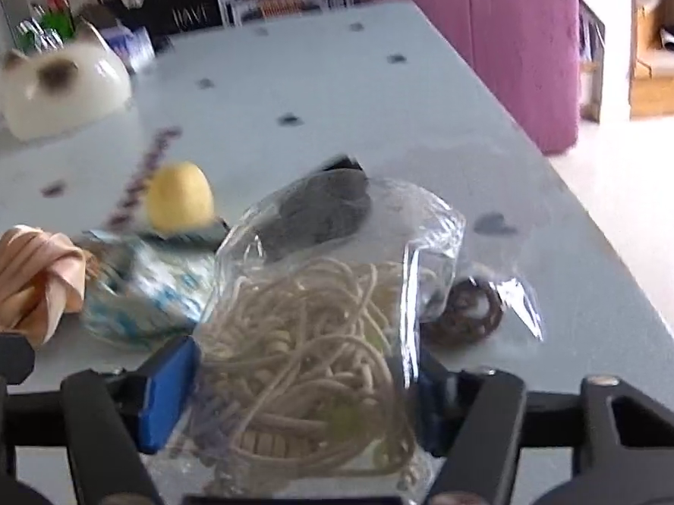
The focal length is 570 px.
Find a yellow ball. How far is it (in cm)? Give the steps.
Pixel: (177, 202)
Opposite edges: (144, 205), (211, 190)
Size in the image = √((211 − 144)² + (205 − 190)²) = 69 px
Physical size ≈ 5.1 cm
Distance from the camera = focal length × physical size / size in the image = 570 × 5.1 / 69 = 42.1 cm
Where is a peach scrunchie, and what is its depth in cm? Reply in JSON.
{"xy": [34, 277], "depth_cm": 19.2}
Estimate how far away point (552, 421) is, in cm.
8.1
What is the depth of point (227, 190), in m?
0.47
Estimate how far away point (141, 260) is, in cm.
32.4
